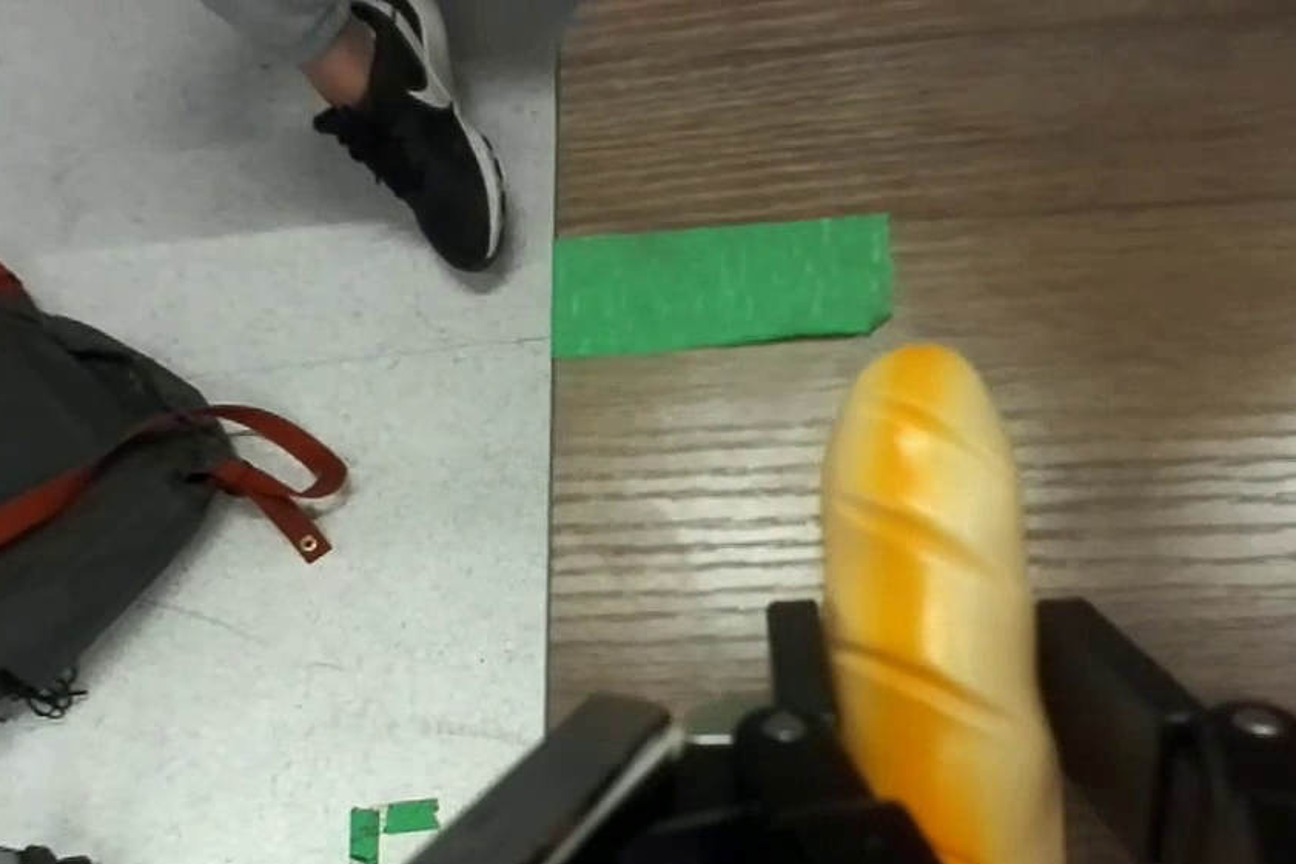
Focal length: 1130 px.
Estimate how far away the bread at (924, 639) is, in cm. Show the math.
True size ≈ 2.8 cm
Opposite edges: (829, 652), (1035, 624)
Size in pixels = √((1035 - 829)² + (652 - 624)²) = 208 px
Distance = focal length · true size / size in pixels = 1130 · 2.8 / 208 = 15.2 cm
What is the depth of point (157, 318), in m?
1.036
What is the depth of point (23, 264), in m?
1.066
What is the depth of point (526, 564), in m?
0.946
